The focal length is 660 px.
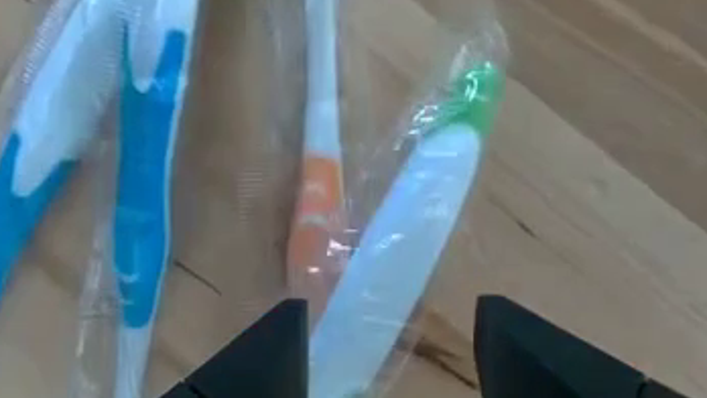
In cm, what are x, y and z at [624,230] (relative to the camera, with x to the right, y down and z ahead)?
(4.9, 0.6, 12.0)

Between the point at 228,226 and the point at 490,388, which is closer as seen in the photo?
the point at 490,388

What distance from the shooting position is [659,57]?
114 mm

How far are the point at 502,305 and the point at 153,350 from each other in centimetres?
8.0

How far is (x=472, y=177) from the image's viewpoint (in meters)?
0.123

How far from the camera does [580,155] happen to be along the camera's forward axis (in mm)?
119

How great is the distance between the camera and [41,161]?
13.2 cm

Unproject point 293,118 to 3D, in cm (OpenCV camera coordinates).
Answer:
(-1.2, -1.5, 12.7)

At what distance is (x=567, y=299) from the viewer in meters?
0.124

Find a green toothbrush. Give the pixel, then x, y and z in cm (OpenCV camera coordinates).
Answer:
[399,248], at (0.9, 1.0, 12.7)

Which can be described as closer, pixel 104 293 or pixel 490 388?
pixel 490 388

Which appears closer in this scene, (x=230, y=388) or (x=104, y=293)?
(x=230, y=388)

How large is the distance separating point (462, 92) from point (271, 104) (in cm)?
3.6

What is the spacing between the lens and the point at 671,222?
118 mm

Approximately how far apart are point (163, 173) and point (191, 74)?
0.80 inches

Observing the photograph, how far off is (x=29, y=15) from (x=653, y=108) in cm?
12.1

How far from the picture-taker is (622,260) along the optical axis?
4.76 inches

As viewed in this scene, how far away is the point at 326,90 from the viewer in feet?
0.405
